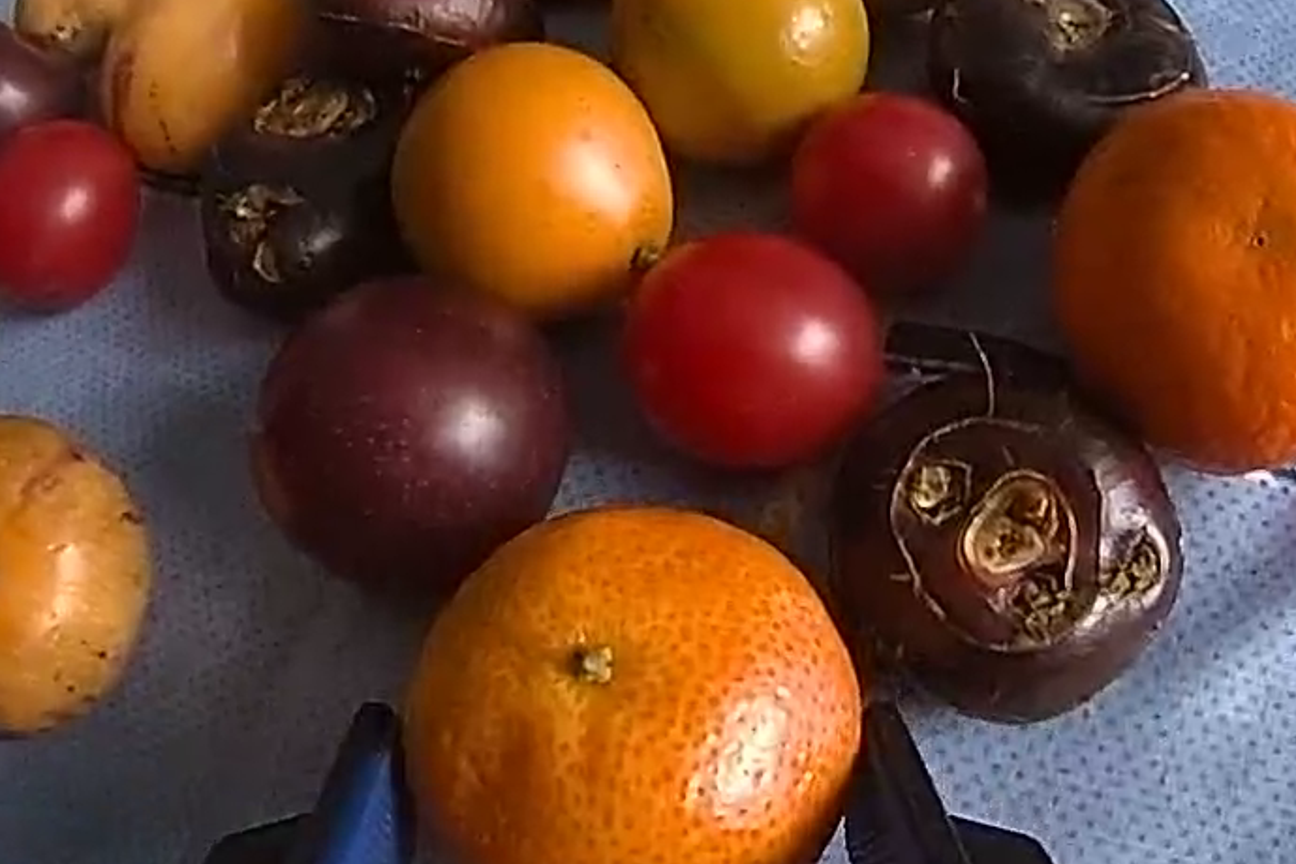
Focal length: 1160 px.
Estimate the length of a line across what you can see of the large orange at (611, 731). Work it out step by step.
Physical span ~ 4.3 cm
Edge pixels: (406, 731), (857, 731)
Apparent span = 857 - 406 = 451 px
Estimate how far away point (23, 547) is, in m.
0.13
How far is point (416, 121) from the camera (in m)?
0.15
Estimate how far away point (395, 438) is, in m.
0.13
